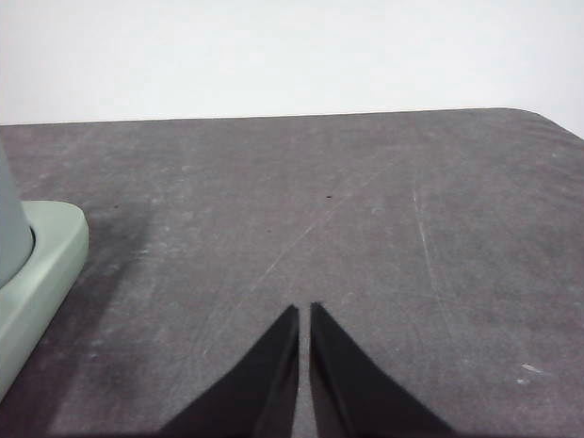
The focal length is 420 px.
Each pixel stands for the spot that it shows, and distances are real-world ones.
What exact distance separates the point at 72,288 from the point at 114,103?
1.437 ft

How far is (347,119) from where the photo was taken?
2.282 ft

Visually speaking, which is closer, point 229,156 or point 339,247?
point 339,247

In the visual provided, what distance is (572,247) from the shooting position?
0.375 meters

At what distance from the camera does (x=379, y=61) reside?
2.205 feet

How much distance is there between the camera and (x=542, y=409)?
0.789ft

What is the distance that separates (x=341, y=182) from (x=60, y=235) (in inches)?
11.66

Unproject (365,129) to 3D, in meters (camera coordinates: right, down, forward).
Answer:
(0.113, -0.138, 0.652)

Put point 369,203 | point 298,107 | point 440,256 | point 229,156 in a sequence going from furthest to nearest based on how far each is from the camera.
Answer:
point 298,107, point 229,156, point 369,203, point 440,256

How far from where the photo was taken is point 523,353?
0.275 meters

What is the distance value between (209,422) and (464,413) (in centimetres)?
21.8

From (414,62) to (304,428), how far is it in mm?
602

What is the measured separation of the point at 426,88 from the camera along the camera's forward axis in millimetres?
696

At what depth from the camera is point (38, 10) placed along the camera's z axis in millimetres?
618

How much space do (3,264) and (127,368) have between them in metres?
0.097

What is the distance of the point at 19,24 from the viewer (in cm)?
62.6

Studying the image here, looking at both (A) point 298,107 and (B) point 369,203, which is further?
(A) point 298,107

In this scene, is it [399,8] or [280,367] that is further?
[399,8]

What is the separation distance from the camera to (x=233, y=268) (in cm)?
35.7

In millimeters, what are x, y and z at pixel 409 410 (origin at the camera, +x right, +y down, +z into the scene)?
(20, 32, 71)

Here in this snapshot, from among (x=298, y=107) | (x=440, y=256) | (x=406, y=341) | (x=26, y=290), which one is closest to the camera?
(x=26, y=290)

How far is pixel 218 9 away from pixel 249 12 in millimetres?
45

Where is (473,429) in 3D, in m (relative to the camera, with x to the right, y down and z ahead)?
(0.099, 0.115, 0.231)
